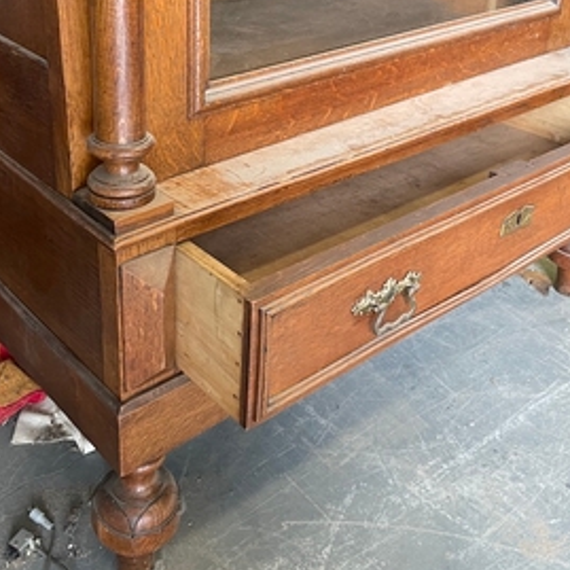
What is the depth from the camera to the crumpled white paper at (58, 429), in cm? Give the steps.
Edges: (11, 437), (95, 448)
Physical size across the line of sight ≈ 10.9 cm
Apparent size = √((95 − 11)² + (448 − 437)²) = 85 px
Focal length ≈ 830 px
Distance from the camera = focal length × physical size ÷ apparent size = 830 × 10.9 ÷ 85 = 106.4 cm
